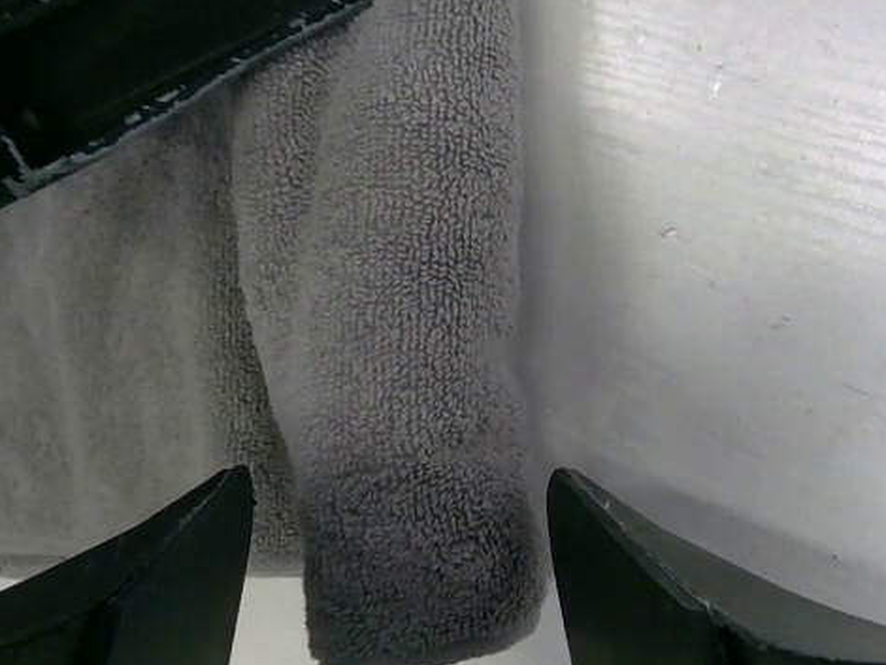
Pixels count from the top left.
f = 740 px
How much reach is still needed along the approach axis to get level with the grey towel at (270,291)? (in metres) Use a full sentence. To be level with the grey towel at (270,291), the gripper must still advance 0.04 m.
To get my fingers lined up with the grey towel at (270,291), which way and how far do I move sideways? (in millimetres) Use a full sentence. The left-right offset of the grey towel at (270,291) with respect to the end effector is 27 mm left.
